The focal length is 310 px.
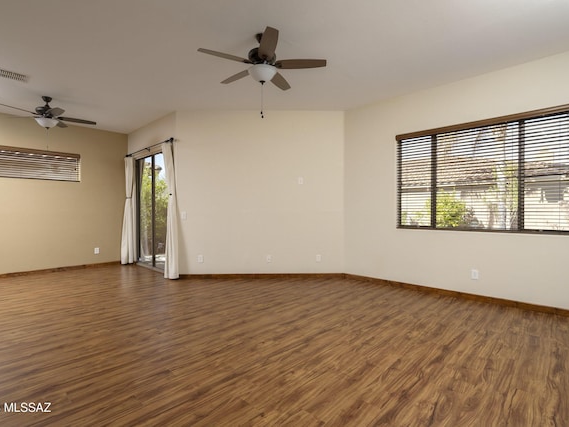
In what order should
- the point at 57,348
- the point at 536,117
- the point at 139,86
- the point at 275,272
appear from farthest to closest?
the point at 275,272 > the point at 139,86 > the point at 536,117 > the point at 57,348

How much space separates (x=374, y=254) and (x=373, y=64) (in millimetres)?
2953

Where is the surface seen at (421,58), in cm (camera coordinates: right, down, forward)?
(162, -184, 365)

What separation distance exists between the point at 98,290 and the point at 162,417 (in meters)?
3.63

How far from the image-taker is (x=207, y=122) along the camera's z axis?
5.61 m

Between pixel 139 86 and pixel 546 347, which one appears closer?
pixel 546 347

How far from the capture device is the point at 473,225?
4.28 meters

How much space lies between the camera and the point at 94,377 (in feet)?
7.30

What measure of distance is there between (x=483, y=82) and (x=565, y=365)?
11.2 ft

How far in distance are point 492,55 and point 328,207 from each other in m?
3.12

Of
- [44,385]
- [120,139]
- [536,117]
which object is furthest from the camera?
[120,139]

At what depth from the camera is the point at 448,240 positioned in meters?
4.44

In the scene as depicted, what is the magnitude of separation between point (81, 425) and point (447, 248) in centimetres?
448

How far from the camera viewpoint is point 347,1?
2.65 metres

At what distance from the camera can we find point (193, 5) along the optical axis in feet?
8.86

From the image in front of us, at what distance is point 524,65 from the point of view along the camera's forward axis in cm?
380

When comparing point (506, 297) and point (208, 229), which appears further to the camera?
point (208, 229)

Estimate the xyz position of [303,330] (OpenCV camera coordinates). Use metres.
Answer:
(0.19, 1.18, 3.12)

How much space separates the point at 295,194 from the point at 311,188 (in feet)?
1.02

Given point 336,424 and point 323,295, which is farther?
point 323,295

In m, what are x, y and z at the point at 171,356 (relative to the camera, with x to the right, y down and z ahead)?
(-0.94, 1.19, 2.55)

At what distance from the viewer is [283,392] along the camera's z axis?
6.73 ft

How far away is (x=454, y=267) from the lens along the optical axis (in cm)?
438
